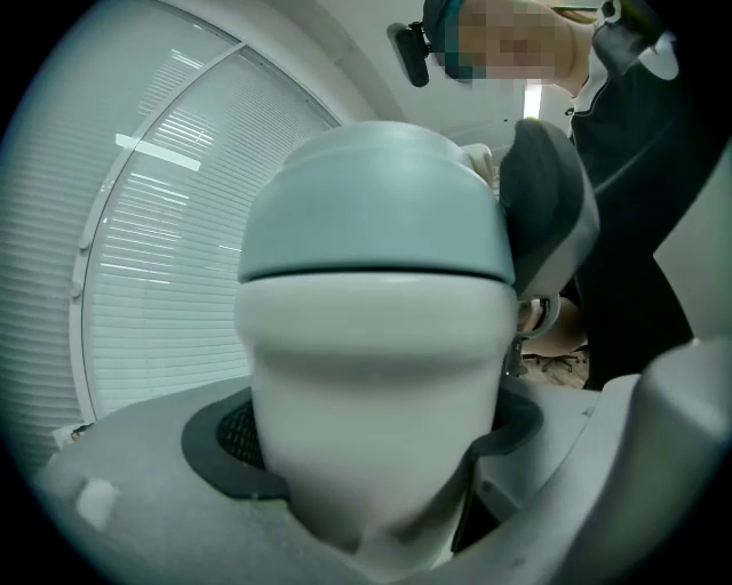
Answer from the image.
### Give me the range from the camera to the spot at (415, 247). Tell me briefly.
In this image, the depth of the spot at (415, 247) is roughly 2.4 inches.

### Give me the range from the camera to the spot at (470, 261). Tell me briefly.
In this image, the depth of the spot at (470, 261) is roughly 2.4 inches.

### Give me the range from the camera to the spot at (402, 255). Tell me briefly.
In this image, the depth of the spot at (402, 255) is roughly 2.4 inches.

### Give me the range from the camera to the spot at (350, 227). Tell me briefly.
In this image, the depth of the spot at (350, 227) is roughly 2.4 inches.

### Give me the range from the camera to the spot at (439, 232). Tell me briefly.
In this image, the depth of the spot at (439, 232) is roughly 2.4 inches.

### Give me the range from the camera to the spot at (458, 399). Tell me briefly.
In this image, the depth of the spot at (458, 399) is roughly 2.4 inches.

